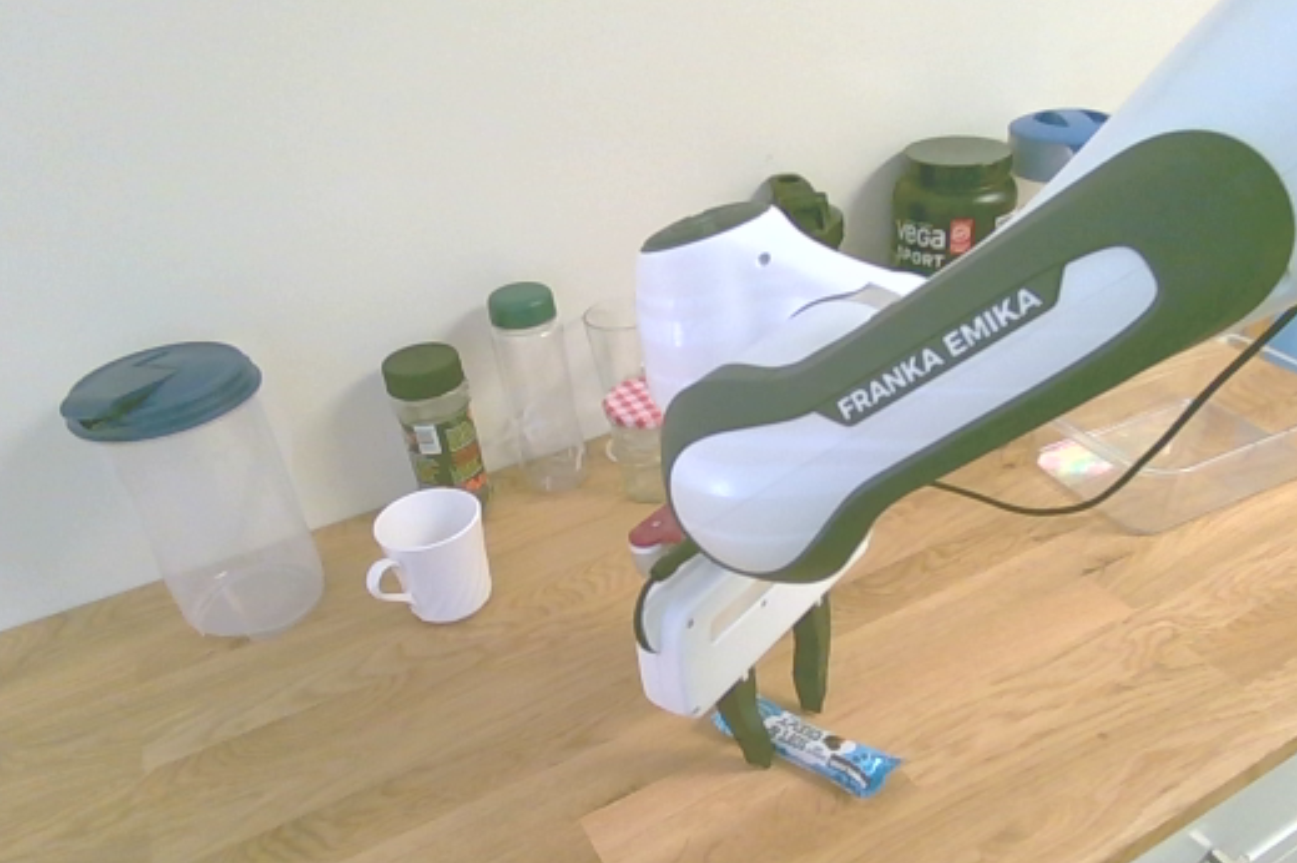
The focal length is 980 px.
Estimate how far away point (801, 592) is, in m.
0.60
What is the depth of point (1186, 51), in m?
0.29
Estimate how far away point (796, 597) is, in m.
0.60
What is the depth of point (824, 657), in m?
0.66
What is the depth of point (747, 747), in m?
0.64
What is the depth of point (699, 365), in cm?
48.1
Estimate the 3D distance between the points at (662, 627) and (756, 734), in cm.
13.1
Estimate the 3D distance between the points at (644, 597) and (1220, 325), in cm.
30.5
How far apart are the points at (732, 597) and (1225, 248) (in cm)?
32.6
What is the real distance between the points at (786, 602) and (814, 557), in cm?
20.4
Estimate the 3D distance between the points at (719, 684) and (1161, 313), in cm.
33.4
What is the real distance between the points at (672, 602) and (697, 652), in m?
0.03
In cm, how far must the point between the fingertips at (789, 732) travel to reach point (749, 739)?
5.1
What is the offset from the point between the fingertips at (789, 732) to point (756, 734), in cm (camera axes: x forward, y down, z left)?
-5.2, -0.9, 2.4
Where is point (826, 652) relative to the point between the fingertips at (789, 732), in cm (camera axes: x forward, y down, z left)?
-0.7, -5.5, -2.5
